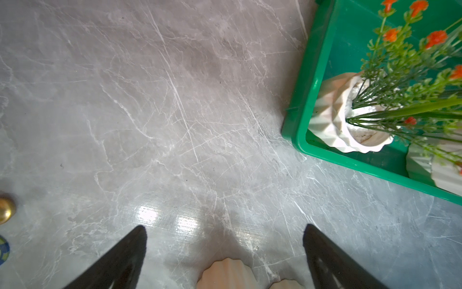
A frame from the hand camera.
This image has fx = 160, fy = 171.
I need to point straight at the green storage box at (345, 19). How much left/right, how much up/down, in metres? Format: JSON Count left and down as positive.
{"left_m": -0.183, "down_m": -0.133}
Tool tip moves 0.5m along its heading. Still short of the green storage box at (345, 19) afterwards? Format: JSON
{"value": false}
